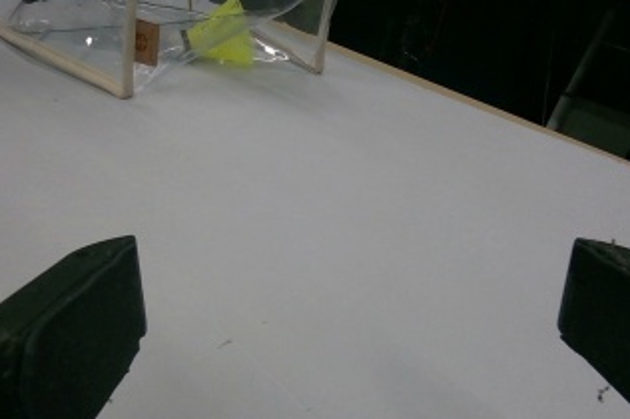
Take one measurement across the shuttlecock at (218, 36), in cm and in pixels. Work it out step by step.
Physical size: about 5.9 cm
Edges: (189, 45), (248, 28)
Size in the image = sqrt((248 - 189)^2 + (45 - 28)^2) = 61 px
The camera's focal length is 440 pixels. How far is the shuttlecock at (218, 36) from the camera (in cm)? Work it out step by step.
Distance = focal length * physical size / size in the image = 440 * 5.9 / 61 = 42.6 cm
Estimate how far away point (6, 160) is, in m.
0.25
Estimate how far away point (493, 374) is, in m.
0.18
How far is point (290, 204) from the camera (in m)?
0.26
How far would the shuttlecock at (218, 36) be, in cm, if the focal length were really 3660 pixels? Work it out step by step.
Distance = focal length * physical size / size in the image = 3660 * 5.9 / 61 = 354.0 cm
